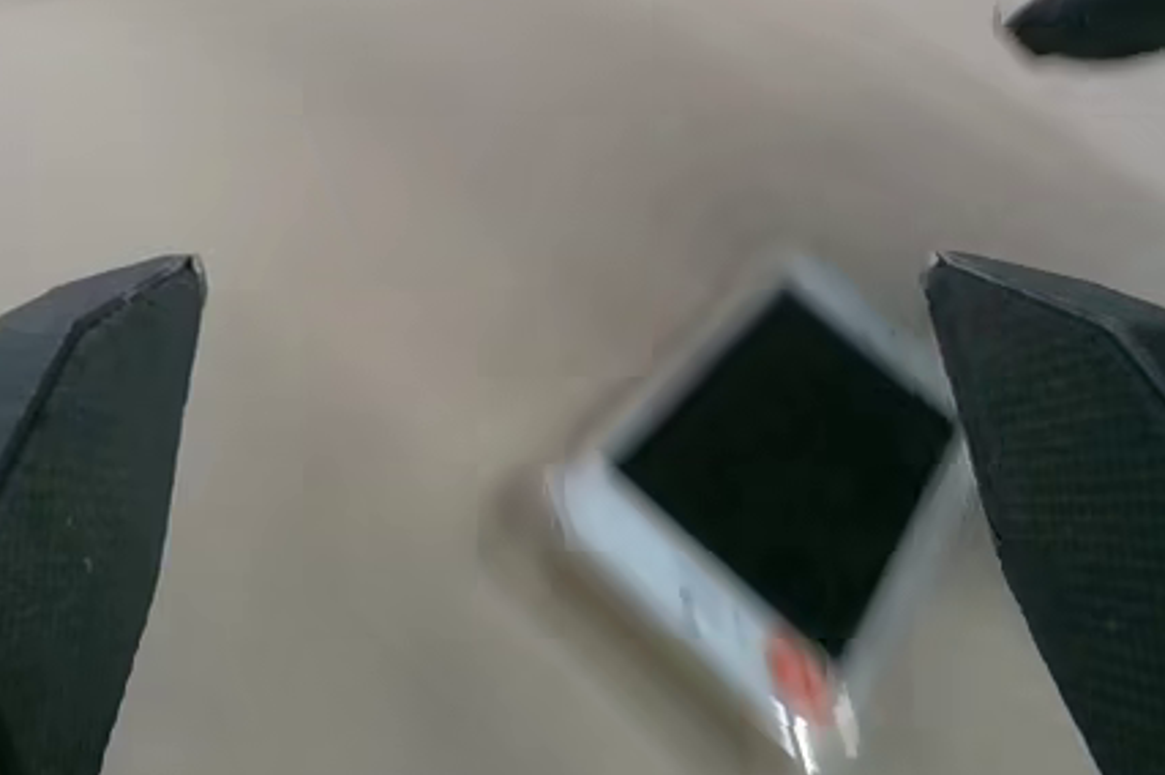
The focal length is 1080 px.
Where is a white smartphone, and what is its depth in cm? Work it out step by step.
Location: (784, 558)
Edge pixels: (666, 372), (911, 606)
Span in pixels = √((911 - 666)² + (606 - 372)²) = 339 px
Physical span ≈ 5.6 cm
Distance = focal length × physical span / span in pixels = 1080 × 5.6 / 339 = 17.8 cm
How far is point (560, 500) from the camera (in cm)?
16.4
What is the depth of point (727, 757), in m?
0.14
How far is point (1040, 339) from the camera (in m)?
0.08
